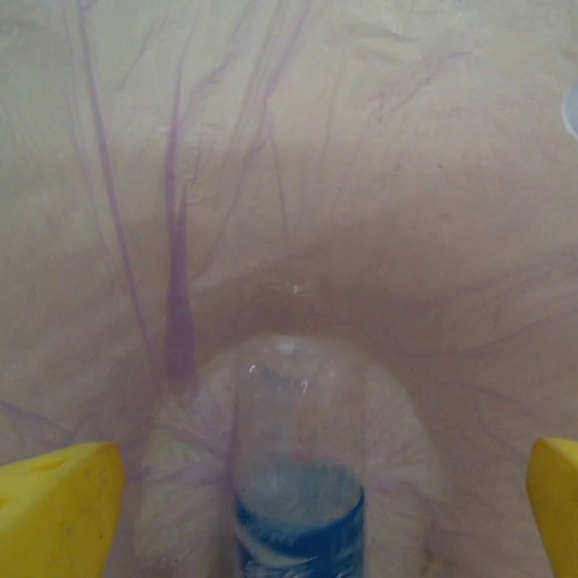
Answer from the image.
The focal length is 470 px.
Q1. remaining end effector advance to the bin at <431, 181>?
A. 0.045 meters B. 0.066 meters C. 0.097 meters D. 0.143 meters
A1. D. 0.143 meters

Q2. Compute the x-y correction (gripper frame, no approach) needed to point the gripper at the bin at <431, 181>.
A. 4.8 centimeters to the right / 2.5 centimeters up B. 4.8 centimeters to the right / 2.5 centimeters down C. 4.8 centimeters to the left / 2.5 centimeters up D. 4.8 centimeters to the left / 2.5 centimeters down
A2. A. 4.8 centimeters to the right / 2.5 centimeters up

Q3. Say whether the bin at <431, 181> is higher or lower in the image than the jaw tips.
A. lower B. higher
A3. B. higher

